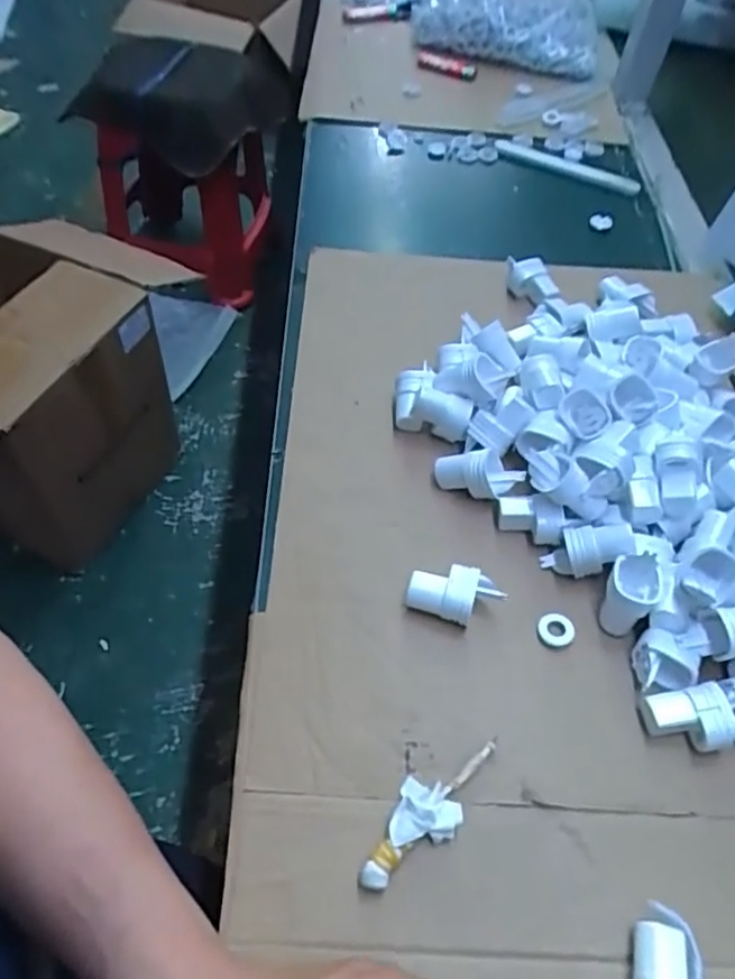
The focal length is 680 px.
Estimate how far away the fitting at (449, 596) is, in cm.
44.9
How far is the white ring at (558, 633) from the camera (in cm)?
44.6
